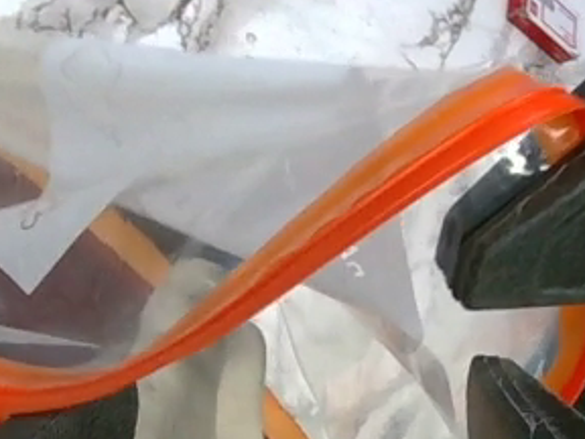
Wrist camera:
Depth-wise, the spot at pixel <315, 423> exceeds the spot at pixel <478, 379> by 299 mm.
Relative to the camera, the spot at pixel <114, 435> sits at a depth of 134 mm.
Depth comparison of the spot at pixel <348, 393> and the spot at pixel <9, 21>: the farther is the spot at pixel <348, 393>.
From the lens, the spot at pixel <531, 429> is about 105 mm away.
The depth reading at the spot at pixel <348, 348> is 456 mm.
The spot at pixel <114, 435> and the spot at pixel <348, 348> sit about 329 mm from each other.
